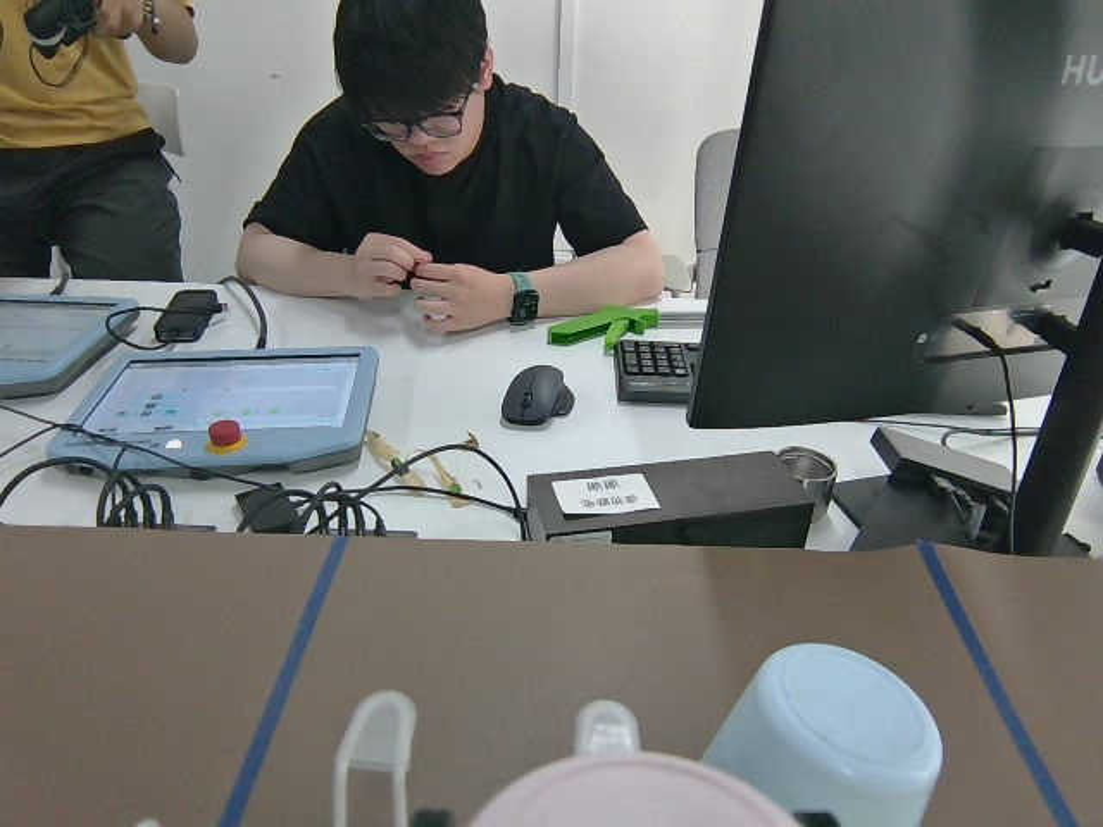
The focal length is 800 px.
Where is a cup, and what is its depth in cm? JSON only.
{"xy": [814, 469], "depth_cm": 73.7}
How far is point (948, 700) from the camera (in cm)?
44.2
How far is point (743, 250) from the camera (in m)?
0.533
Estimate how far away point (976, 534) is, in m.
0.666
